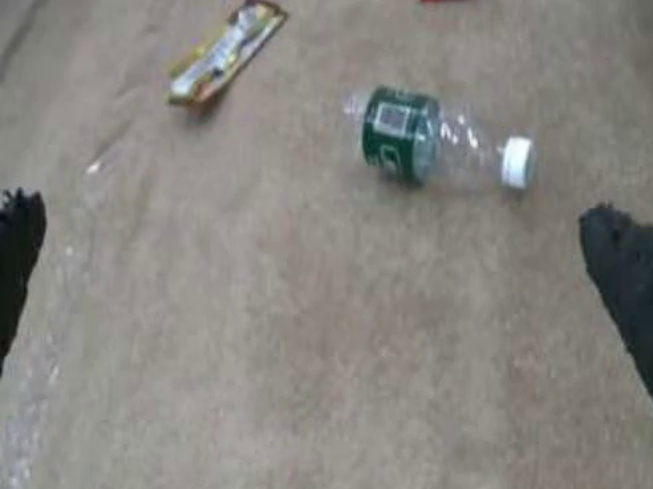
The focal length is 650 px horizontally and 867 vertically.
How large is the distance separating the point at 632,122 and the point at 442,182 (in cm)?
16.6

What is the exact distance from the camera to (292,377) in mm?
545

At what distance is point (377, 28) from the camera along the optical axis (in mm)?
797

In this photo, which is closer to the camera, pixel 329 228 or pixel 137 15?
pixel 329 228

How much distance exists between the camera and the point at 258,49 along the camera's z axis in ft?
2.805

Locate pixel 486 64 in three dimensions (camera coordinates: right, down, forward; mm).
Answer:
(166, -143, 695)

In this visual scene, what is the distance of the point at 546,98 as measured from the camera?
639 millimetres

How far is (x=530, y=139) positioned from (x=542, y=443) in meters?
0.241

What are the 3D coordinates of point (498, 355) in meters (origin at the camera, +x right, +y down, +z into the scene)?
(0.127, 0.062, 0.502)

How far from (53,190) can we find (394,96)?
0.480m

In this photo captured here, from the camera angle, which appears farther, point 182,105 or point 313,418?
point 182,105

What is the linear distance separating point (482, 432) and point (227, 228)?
31.7 centimetres

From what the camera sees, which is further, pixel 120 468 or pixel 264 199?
pixel 264 199

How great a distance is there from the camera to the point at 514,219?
22.41 inches

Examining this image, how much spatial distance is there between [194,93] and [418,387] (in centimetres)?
42.9

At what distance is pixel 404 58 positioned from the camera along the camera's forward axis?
0.745 meters

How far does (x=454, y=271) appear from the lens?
557 millimetres

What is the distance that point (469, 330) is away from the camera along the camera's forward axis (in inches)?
20.50

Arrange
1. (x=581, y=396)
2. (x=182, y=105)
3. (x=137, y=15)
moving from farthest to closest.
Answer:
1. (x=137, y=15)
2. (x=182, y=105)
3. (x=581, y=396)

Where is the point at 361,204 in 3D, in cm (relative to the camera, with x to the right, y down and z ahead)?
(3.3, -3.0, 63.5)

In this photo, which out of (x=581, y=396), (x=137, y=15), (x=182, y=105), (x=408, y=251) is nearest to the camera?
(x=581, y=396)

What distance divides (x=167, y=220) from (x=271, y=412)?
0.256 m

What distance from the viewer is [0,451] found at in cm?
59.4
